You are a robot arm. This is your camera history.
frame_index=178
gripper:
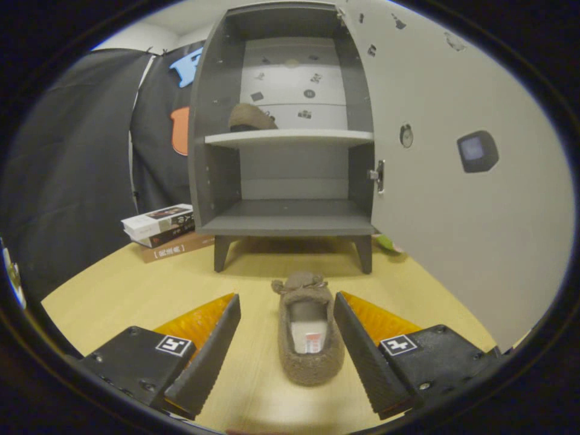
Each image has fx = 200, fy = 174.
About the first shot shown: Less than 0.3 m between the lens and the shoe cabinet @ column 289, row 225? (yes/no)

No

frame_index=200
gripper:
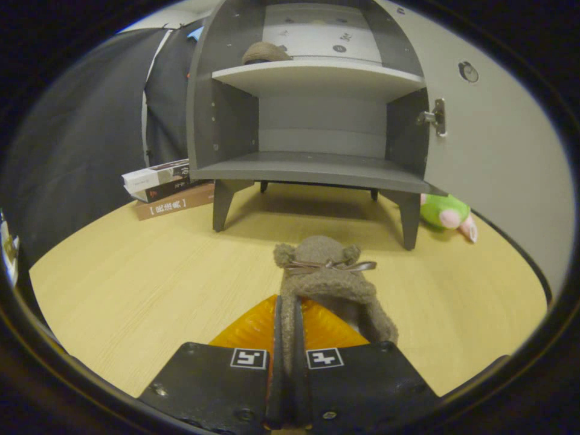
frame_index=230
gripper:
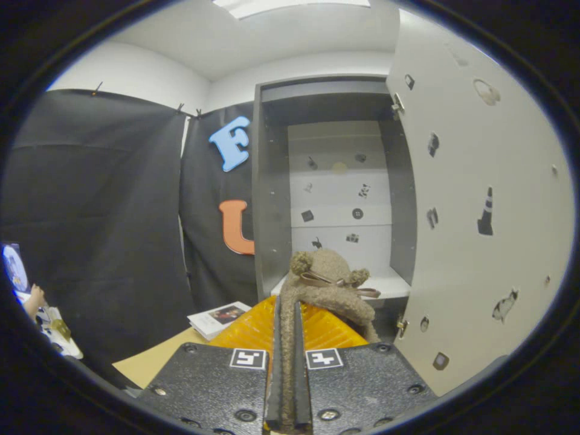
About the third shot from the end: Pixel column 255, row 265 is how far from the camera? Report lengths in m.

0.450

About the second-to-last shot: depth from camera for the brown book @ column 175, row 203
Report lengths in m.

0.413

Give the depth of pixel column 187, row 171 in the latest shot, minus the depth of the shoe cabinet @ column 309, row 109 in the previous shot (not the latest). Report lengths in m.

0.592

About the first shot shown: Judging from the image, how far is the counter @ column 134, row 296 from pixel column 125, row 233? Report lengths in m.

0.723

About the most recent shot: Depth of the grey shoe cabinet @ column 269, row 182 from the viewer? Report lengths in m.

0.506

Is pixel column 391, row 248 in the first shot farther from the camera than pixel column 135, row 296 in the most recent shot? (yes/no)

No

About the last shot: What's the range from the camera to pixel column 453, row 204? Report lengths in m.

0.211

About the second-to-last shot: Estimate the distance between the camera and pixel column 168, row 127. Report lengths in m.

0.691

